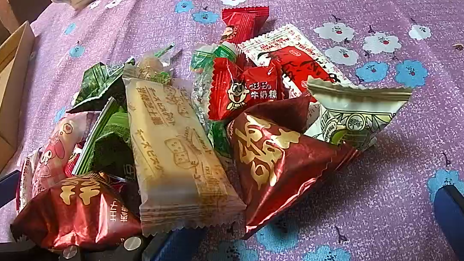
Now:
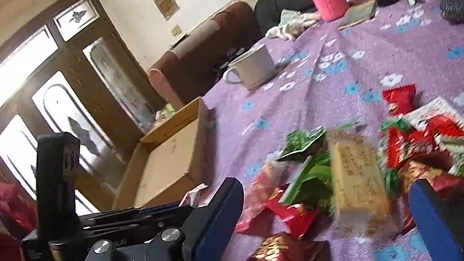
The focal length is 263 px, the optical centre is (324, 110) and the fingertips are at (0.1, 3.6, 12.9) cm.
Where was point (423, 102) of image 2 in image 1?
[270, 28]
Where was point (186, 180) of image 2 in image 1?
out of view
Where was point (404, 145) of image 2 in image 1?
[236, 86]
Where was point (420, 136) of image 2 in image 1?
[260, 75]
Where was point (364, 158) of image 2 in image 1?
[176, 103]
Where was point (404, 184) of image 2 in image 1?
[239, 149]
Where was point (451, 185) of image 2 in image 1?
[323, 157]
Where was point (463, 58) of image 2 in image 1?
out of view
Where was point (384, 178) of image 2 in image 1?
[206, 135]
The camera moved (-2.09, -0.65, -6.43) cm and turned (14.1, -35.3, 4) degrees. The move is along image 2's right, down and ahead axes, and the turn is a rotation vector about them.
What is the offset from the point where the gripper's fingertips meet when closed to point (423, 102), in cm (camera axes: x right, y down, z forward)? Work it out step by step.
Same point in image 1: (270, 28)
Lens distortion: too large to triangulate
Estimated depth ≈ 24.5 cm
Right of the camera ≈ 9.6 cm
Down from the camera ≈ -0.8 cm
Offset = (right, down, depth) - fingertips = (9.6, -0.8, 24.5) - (0.1, 3.6, 12.9) = (9.5, -4.4, 11.6) cm
Between the fingers? no
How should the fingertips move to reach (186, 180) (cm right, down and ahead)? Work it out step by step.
Same point in image 1: out of view, so can't triangulate
Estimated depth ≈ 29.3 cm
Right of the camera ≈ -17.6 cm
Down from the camera ≈ 8.9 cm
Offset = (right, down, depth) - fingertips = (-17.6, 8.9, 29.3) - (0.1, 3.6, 12.9) = (-17.7, 5.3, 16.4) cm
Between the fingers? no
